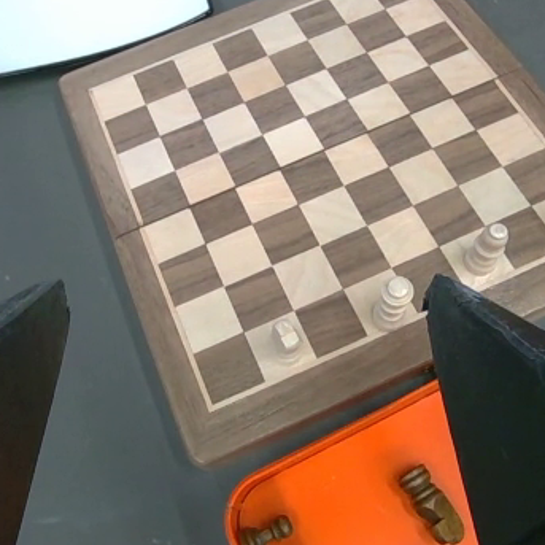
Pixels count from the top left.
Question: How far ahead of the fingertips is the chessboard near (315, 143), measured along the gripper's pointing direction? In millimeters, please. Roughly is fine.
Answer: ~210 mm

Question: Find the depth of the orange tray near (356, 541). In millimeters, please. Roughly is fine.
Answer: ~313 mm

Question: Relative to my fingertips, how far to the side is the chessboard? In millimeters, please. Roughly is fine.
Answer: 45 mm to the right

